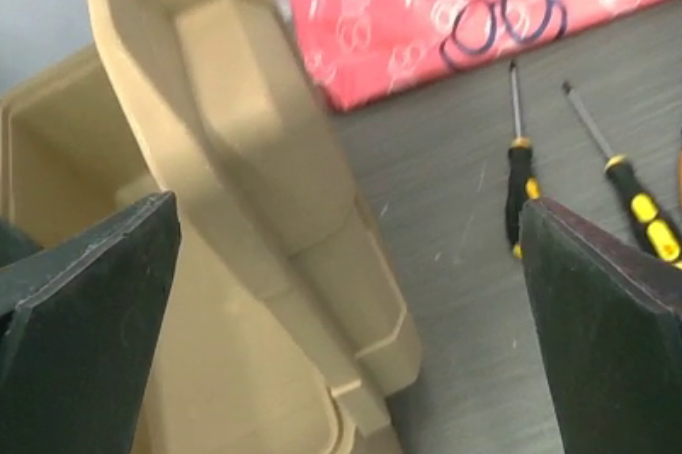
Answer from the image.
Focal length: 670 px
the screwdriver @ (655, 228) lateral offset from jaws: 21.1 centimeters right.
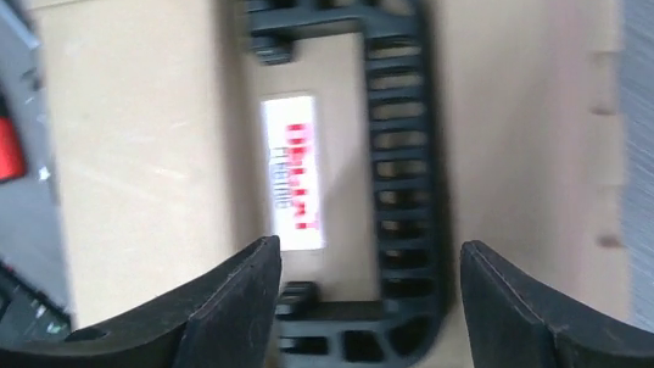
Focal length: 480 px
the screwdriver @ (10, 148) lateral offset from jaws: 33.6 centimeters left.
